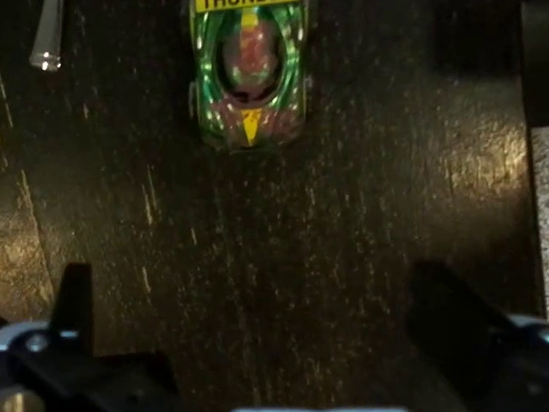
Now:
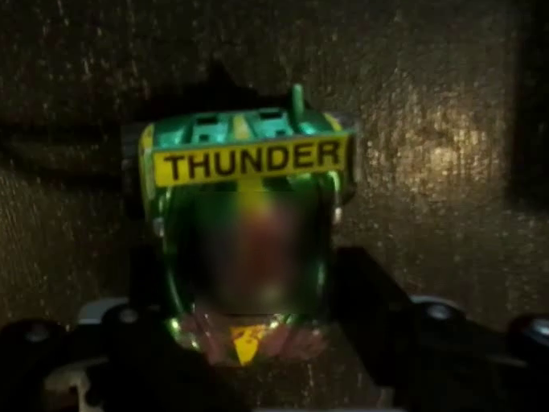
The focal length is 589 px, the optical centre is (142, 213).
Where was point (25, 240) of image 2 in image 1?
[127, 109]
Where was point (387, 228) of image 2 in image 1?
[356, 90]
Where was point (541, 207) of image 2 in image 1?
[460, 70]
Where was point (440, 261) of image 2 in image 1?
[394, 111]
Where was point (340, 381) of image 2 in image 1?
[333, 200]
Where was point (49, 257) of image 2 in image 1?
[142, 120]
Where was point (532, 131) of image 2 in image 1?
[447, 19]
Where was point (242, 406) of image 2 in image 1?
on the gripper
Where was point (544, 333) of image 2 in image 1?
on the gripper
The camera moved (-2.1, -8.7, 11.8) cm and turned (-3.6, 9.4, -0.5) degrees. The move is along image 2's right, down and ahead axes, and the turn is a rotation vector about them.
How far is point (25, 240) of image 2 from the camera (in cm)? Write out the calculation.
Same point in image 1: (127, 109)
Lens distortion: small
Without the rotation = (127, 109) rotated by (3.6, -9.4, 0.5) degrees = (29, 67)
Shift in y = 67 − 240 = -173 px
Pixels from centre = 67 − 213 = -146 px
Depth = (focal length × move down − pixels from centre × move ahead) / shift = (589 × (-8.7) − (-146) × 11.8) / (-173) = (-5124.3 − (-1722.8)) / (-173) = -3401.5 / (-173) = 19.7 cm
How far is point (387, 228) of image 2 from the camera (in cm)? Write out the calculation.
Same point in image 1: (356, 90)
Lens distortion: small
Without the rotation = (356, 90) rotated by (3.6, -9.4, 0.5) degrees = (255, 59)
Shift in y = 59 − 228 = -169 px
Pixels from centre = 59 − 213 = -154 px
Depth = (focal length × move down − pixels from centre × move ahead) / shift = (589 × (-8.7) − (-154) × 11.8) / (-169) = (-5124.3 − (-1817.2)) / (-169) = -3307.1 / (-169) = 19.6 cm
